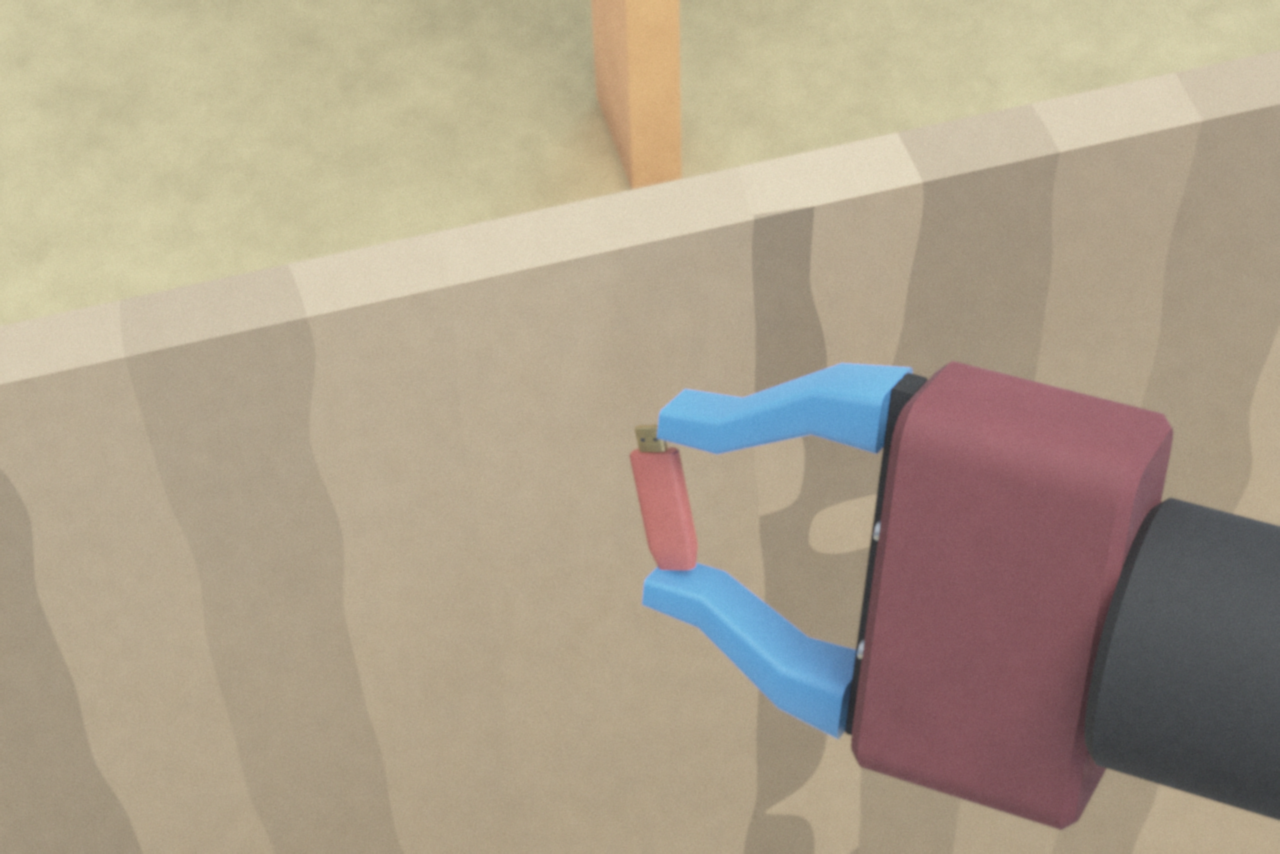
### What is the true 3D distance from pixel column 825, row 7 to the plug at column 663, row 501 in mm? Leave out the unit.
1612

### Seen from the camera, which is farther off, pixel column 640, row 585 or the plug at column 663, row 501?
pixel column 640, row 585

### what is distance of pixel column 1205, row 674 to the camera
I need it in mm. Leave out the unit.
574

